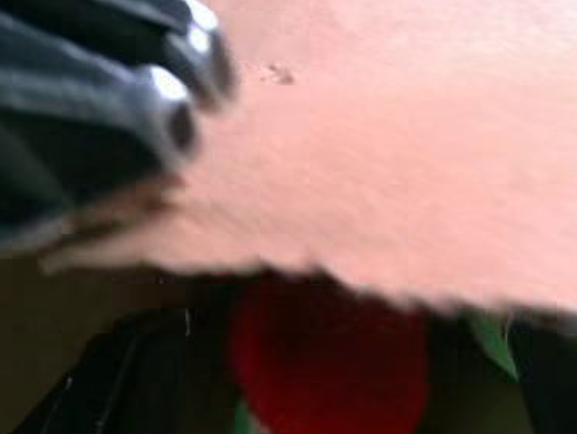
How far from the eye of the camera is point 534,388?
0.284ft

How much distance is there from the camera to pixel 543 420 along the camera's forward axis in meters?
0.084

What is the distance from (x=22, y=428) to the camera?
6.5 centimetres

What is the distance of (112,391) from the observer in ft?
0.226

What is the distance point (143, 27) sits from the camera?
6.1 centimetres

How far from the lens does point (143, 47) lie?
62mm

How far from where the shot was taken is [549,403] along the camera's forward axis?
0.273 feet
